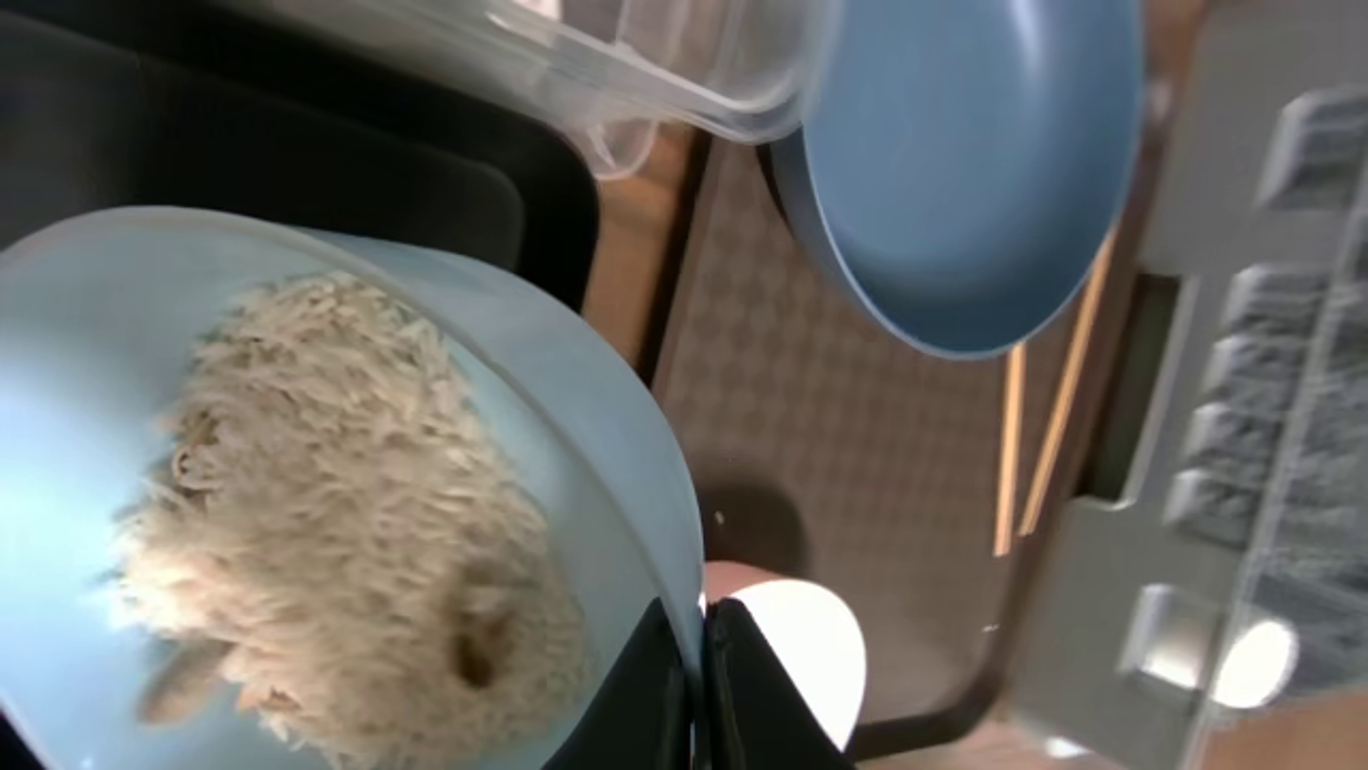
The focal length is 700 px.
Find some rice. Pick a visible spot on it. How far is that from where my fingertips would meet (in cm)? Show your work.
Where the fingertips would meet: at (682, 632), depth ≈ 9.5 cm
Rice: at (334, 546), depth ≈ 13.3 cm
Forward = object depth − fingertip depth = 13.3 − 9.5 = 3.8 cm
Right of the fingertips ≈ -6.7 cm
Down from the fingertips ≈ -0.3 cm
Total distance = √(forward² + right² + down²) = √(3.8² + (-6.7)² + (-0.3)²) = 7.7 cm
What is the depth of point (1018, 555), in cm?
42.6
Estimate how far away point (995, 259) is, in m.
0.331
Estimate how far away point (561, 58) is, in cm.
15.3
